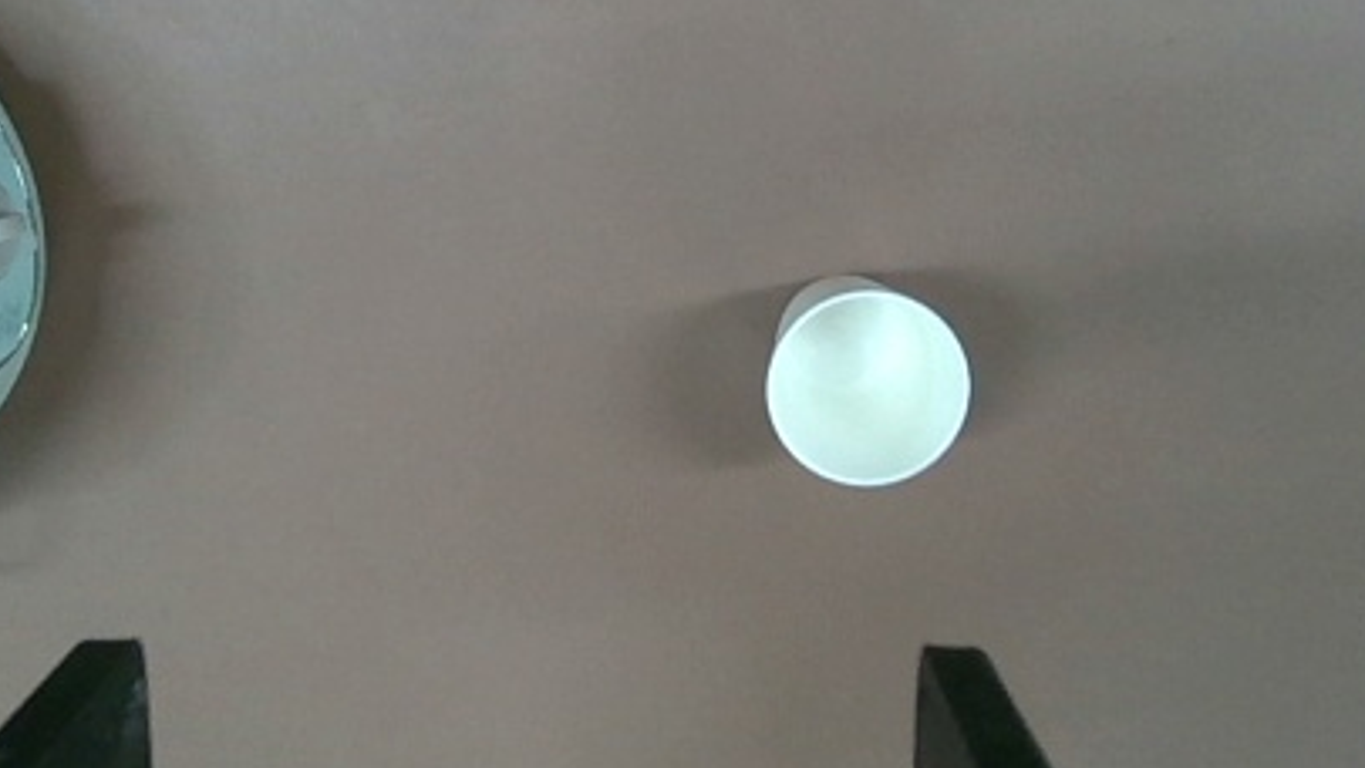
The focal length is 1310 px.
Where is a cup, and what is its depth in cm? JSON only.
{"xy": [867, 375], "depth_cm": 49.8}
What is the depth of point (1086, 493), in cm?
58.6
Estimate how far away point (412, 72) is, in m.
0.575
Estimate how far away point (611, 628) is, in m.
0.610
